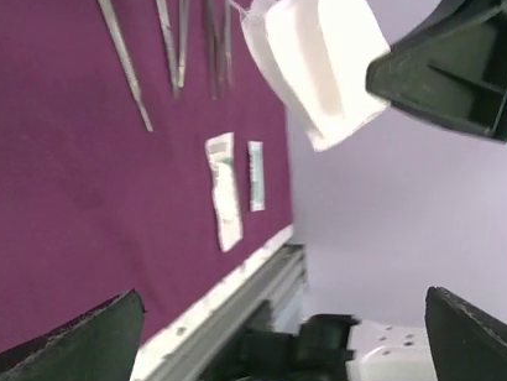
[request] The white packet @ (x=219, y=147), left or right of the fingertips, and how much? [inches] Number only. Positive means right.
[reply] -3.7
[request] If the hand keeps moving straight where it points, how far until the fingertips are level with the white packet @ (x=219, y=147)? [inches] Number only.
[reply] 13.5
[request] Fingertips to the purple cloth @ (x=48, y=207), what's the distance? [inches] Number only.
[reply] 9.0
